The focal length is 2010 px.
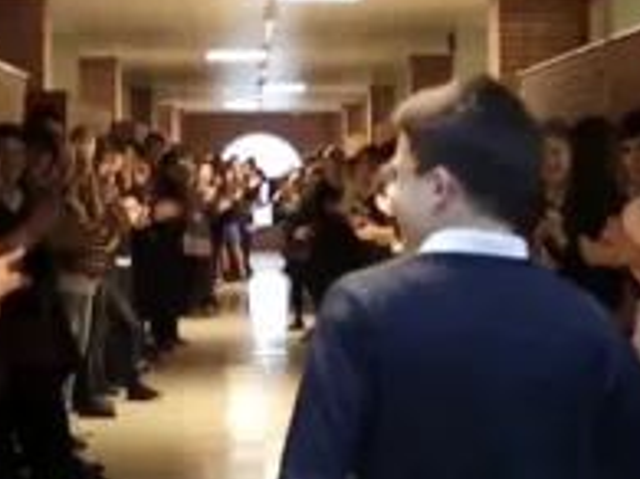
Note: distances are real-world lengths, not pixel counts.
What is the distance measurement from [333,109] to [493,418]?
34.3 metres

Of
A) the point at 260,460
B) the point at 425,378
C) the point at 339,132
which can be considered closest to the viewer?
the point at 425,378

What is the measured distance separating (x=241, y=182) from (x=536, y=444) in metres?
22.7

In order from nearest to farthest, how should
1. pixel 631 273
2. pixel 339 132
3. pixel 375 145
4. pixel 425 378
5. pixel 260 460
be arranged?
pixel 425 378, pixel 631 273, pixel 260 460, pixel 375 145, pixel 339 132

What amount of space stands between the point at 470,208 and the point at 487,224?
1.2 inches

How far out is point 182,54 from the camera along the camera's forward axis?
2266cm

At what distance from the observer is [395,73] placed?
25434 millimetres

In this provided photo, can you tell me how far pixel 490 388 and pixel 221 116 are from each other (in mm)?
35550

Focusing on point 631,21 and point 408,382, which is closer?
point 408,382

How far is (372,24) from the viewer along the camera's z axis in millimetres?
18465

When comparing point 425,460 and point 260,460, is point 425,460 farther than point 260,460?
No

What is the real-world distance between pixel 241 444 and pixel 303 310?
7.80 m

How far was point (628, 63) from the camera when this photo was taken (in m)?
8.93

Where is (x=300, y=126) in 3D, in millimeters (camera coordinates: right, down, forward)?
(-382, -2135, 38089)

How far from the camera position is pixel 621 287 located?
6472 millimetres

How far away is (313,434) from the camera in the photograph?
8.55 ft

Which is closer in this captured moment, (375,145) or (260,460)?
(260,460)

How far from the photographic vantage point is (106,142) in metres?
11.9

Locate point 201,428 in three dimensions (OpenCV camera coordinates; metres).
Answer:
(-0.63, 1.01, 10.78)

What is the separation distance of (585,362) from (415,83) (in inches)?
820

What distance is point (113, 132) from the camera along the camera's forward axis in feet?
42.6

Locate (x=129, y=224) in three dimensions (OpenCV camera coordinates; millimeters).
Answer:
(-1121, -87, 11809)

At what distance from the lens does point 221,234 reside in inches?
887
